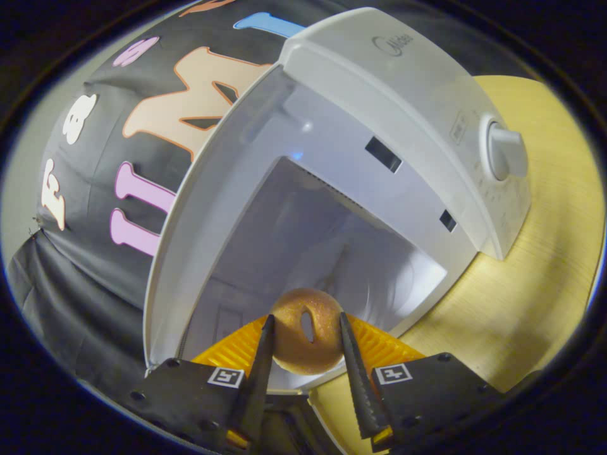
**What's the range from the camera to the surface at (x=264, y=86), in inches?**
2.8 in

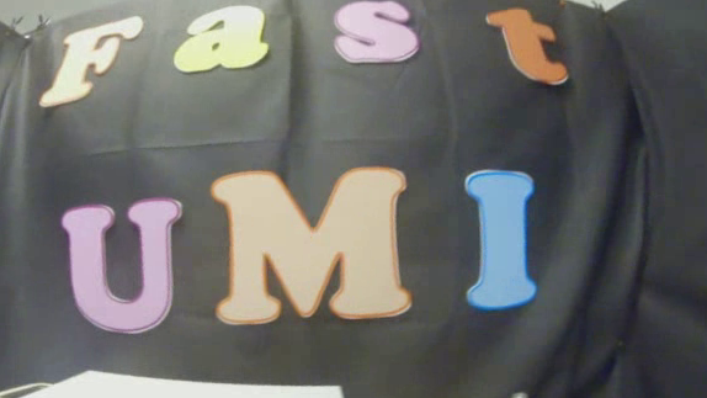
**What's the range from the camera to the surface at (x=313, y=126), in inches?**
31.0 in

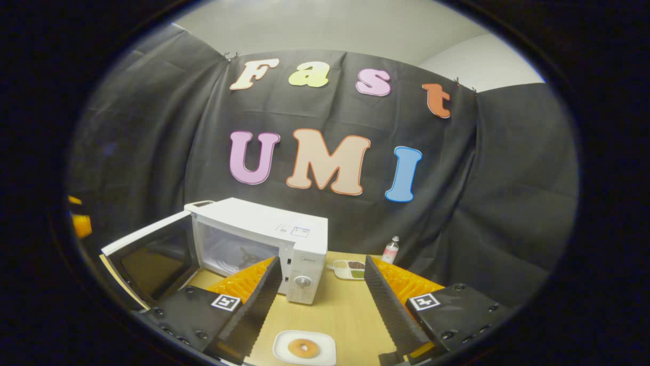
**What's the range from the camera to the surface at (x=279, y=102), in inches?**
30.8 in

